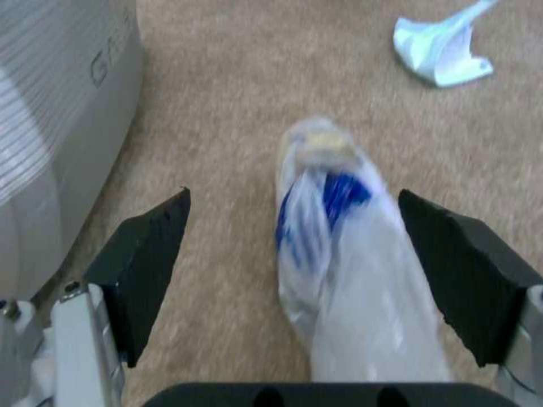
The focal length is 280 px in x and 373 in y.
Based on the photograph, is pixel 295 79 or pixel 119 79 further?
pixel 295 79

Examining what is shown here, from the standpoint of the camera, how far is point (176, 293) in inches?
7.31

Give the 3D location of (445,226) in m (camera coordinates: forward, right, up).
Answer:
(0.098, 0.063, -0.006)

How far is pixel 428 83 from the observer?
11.74 inches

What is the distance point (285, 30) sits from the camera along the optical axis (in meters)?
0.398

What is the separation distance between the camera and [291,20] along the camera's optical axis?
0.419 metres

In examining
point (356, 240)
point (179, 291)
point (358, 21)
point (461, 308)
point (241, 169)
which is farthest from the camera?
point (358, 21)

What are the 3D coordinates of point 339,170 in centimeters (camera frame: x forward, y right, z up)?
(16.3, 4.0, 1.4)

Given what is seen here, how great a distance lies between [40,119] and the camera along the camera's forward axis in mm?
144

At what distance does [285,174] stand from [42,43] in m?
0.144

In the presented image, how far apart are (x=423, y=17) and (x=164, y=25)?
0.395 meters

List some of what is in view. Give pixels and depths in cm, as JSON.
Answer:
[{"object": "cup", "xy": [339, 255], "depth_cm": 13.9}]

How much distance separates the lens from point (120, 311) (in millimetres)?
75

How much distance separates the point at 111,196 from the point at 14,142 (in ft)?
0.362

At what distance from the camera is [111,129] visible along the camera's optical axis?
0.212 metres

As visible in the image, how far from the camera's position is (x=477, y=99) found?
0.277 meters

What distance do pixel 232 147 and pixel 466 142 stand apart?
0.214m

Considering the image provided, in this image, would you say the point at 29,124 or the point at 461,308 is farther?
the point at 29,124
